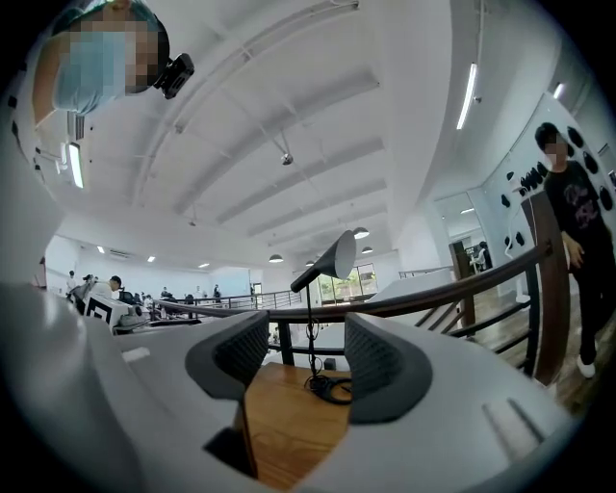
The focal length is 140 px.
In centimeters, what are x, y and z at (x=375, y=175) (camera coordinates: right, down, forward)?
(207.0, -193.1, 381.0)

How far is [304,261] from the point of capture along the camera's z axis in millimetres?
7907

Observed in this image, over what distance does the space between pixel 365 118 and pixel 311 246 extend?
19.764ft

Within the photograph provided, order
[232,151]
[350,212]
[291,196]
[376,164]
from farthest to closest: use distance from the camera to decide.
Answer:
1. [350,212]
2. [291,196]
3. [376,164]
4. [232,151]

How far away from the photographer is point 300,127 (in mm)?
2300

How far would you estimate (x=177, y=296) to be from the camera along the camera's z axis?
181.52 inches

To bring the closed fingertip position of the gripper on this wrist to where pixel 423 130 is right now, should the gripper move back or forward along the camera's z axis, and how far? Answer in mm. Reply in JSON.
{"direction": "forward", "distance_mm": 1077}

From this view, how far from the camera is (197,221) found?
13.950ft

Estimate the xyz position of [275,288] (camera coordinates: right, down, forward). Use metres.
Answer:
(-1.398, 2.231, 6.723)

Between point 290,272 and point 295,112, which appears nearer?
point 295,112

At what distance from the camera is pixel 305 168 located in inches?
136.33

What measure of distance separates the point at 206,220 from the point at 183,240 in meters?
1.13

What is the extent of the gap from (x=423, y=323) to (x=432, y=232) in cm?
193.9

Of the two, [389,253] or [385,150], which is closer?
[385,150]

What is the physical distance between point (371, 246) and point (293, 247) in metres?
3.89

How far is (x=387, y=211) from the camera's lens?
5241 mm

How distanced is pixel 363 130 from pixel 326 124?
81.9 cm

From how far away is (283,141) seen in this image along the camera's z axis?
2469mm

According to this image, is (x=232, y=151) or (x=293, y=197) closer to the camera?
(x=232, y=151)

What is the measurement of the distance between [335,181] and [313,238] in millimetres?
3289

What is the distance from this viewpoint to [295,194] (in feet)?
14.03

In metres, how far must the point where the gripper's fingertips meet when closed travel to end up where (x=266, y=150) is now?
3.33

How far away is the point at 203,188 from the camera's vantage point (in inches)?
123.16

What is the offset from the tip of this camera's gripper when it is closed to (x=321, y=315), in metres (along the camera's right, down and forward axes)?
(0.097, 0.339, 0.619)

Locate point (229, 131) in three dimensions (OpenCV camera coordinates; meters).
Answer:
(-1.363, -1.997, 2.094)

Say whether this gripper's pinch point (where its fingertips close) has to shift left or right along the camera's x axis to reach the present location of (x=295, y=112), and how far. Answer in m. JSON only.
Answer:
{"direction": "left", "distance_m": 0.140}

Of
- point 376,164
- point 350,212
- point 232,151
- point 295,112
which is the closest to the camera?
point 295,112
